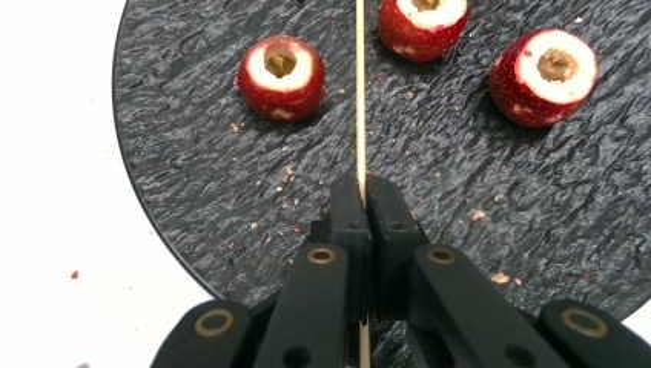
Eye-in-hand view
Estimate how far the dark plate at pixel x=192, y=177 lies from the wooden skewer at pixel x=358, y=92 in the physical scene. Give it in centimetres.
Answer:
6.6 centimeters
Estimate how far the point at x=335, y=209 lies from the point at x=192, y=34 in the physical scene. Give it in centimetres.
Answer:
9.0 centimeters
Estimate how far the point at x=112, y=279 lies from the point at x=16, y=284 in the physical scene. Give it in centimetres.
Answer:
3.6 centimeters
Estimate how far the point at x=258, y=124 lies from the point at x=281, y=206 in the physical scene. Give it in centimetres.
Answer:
3.1 centimeters
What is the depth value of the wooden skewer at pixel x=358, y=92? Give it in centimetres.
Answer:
12.5 centimeters
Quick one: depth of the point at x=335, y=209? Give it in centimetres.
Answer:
8.5 centimeters
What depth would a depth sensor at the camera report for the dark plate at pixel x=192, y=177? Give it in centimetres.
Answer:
11.0 centimeters
